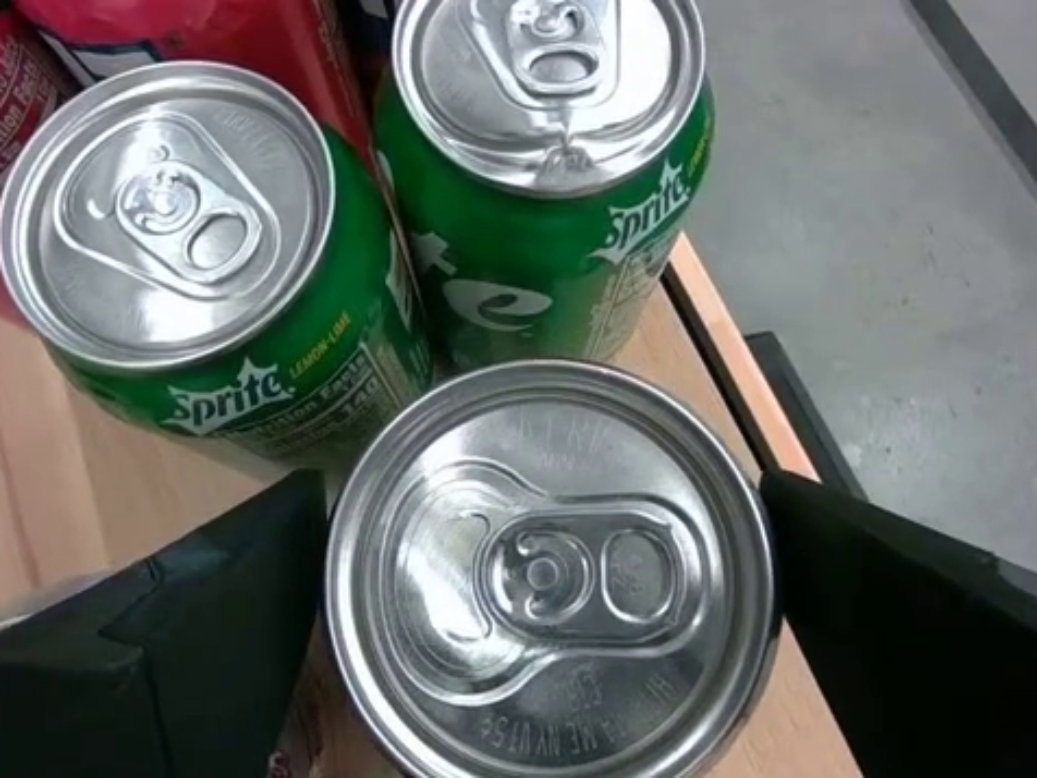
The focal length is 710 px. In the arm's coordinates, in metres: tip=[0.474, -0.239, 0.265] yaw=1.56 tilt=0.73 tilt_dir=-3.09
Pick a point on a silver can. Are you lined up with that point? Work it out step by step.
Silver can: at (550, 572)
Spot straight below the gripper: (562, 508)
Gap right in the image ≈ -0.002 m
Gap up in the image ≈ -0.011 m
Image right, in the arm's axes = (cos(yaw), sin(yaw)) = (cos(1.56), sin(1.56)) = (0.011, 1.000)
Image up, in the arm's axes = (-sin(yaw), cos(yaw)) = (-1.000, 0.011)
Move = gap right · image right + gap up · image up = -0.002 · (0.011, 1.000) + (-0.011) · (-1.000, 0.011) = (0.011, -0.002) m
Goal = tip + move = (0.474, -0.239) + (0.011, -0.002) = (0.485, -0.241) m
Length of the move = √(0.011² + (-0.002)²) = 0.011 m
Lined up (within 0.02 m)? 0.011 < 0.02, so yes
